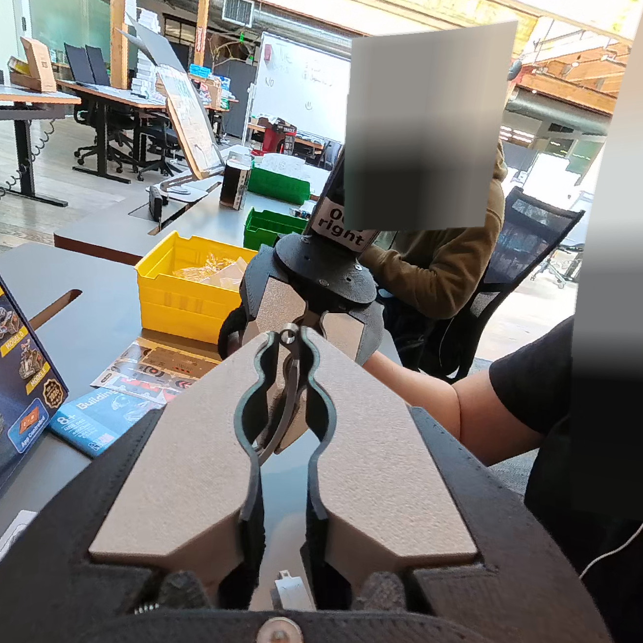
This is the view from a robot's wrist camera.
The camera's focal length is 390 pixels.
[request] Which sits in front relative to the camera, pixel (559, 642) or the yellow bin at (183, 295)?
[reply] Pixel (559, 642).
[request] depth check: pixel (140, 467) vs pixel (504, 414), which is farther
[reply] Pixel (504, 414).
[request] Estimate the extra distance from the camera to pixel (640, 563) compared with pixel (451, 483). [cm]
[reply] 21.0 cm.
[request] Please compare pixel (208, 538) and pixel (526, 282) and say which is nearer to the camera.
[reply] Pixel (208, 538).
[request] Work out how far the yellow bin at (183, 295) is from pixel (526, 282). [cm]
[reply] 495.4 cm.
